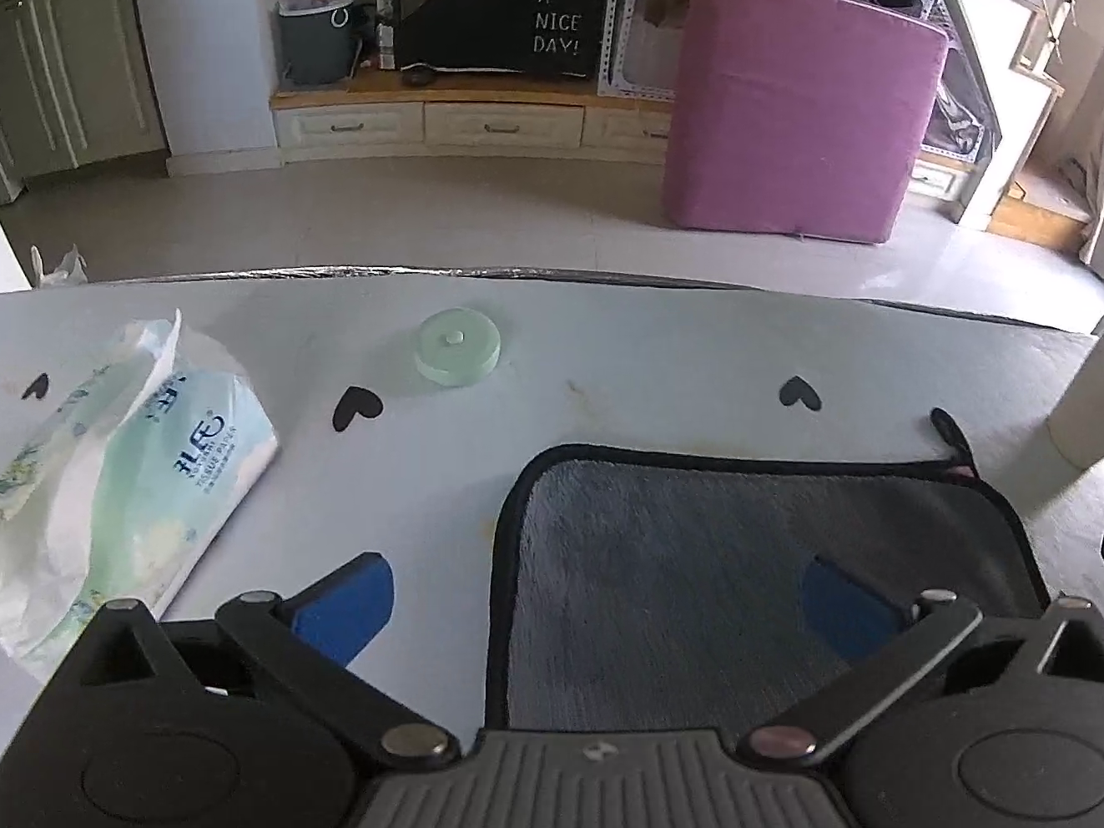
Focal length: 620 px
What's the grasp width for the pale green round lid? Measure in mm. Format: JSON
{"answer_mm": 48}
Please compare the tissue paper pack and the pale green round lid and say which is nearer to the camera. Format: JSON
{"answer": "tissue paper pack"}
